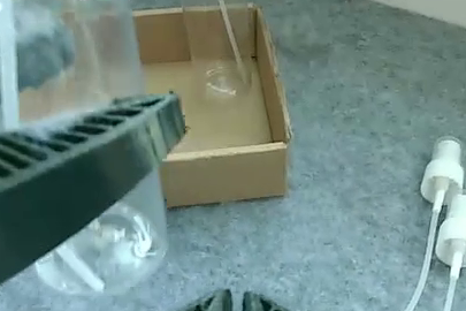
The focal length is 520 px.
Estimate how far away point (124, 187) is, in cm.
10.2
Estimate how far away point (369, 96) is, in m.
0.370
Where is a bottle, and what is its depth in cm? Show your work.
Location: (216, 13)
Edges: (184, 16), (248, 8)
Size in pixels = √((248 - 184)² + (16 - 8)²) = 64 px
True size ≈ 4.1 cm
Depth = focal length · true size / size in pixels = 520 · 4.1 / 64 = 33.3 cm
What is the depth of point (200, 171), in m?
0.280
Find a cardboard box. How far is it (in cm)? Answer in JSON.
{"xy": [229, 158], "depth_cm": 27.5}
